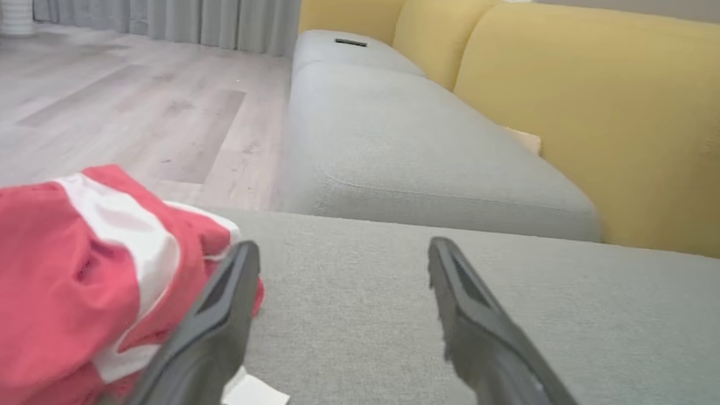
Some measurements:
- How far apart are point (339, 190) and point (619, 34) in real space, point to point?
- approx. 70.6 cm
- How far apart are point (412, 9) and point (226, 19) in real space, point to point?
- approx. 174.7 cm
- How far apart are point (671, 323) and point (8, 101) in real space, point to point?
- approx. 214.6 cm
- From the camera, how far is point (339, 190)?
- approx. 68.9 cm
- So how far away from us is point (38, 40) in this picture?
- approx. 267.6 cm
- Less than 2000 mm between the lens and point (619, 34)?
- yes
